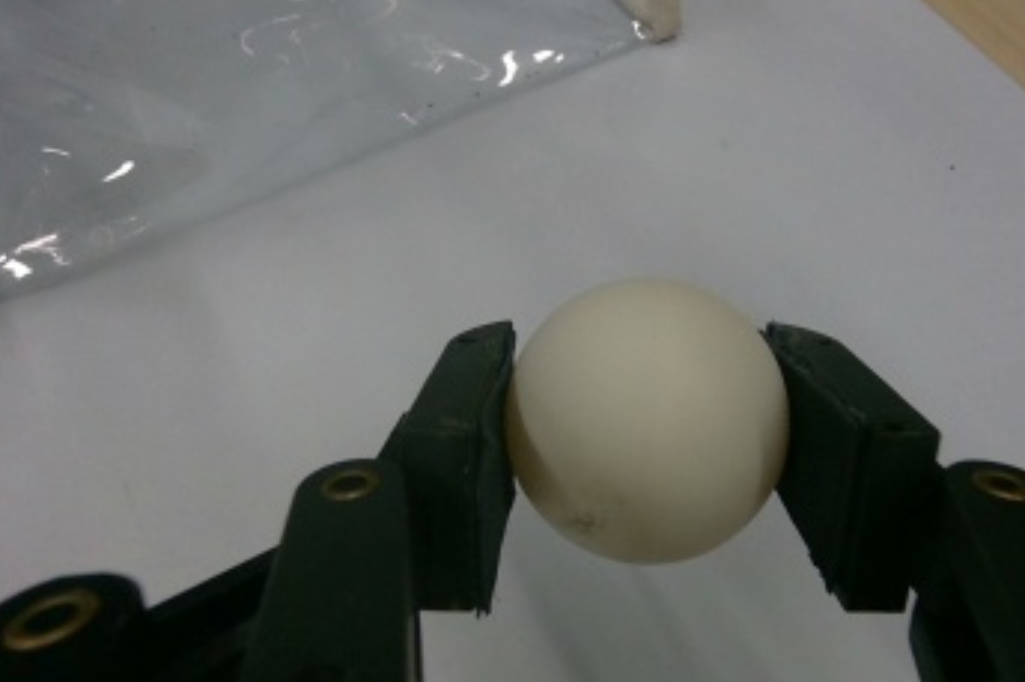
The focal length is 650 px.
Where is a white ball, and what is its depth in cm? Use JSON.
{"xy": [645, 418], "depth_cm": 6.8}
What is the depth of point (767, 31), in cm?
22.8
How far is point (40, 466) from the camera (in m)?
0.150
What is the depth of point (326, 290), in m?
0.174
